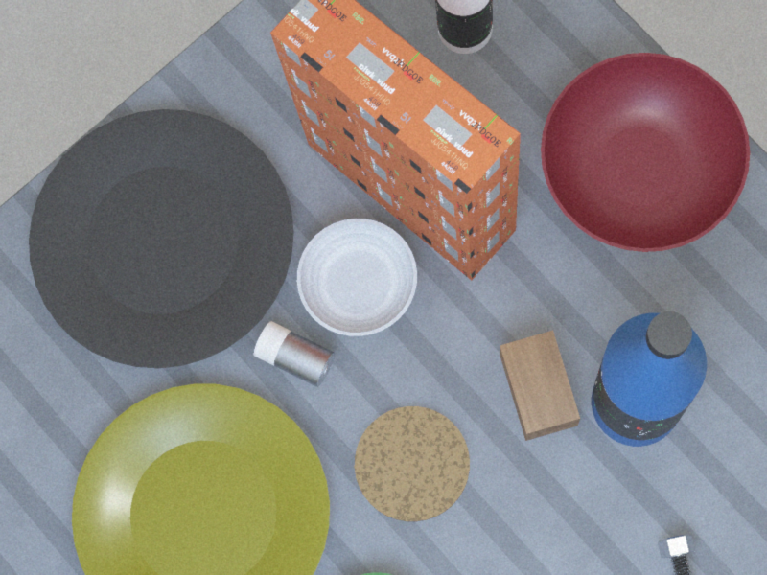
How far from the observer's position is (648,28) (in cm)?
259.4

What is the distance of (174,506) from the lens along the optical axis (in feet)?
5.031

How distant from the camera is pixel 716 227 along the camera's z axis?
61.48 inches

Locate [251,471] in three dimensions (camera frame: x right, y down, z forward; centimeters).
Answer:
(-11.1, 15.5, 153.6)

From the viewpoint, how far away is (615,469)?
4.994 ft

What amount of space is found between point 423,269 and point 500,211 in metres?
0.142

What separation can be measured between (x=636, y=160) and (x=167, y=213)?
1.344 ft

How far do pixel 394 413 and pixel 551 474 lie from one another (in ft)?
0.464

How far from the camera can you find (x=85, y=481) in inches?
60.18

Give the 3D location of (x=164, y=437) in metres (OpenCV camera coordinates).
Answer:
(-0.185, 0.127, 1.543)

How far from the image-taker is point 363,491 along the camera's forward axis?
1.527 m

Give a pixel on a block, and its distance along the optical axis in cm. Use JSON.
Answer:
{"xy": [539, 385], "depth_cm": 149.8}

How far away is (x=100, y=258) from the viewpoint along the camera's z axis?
1584mm

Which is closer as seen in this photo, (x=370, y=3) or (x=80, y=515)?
(x=80, y=515)

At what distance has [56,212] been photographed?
62.50 inches

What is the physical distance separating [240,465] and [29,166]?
3.871 ft
